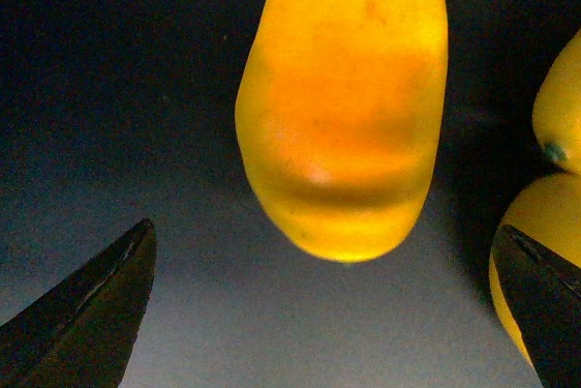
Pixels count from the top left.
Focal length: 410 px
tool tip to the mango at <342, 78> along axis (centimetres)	2.9
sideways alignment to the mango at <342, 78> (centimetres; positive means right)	+0.6
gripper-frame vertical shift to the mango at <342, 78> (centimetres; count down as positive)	-3.0
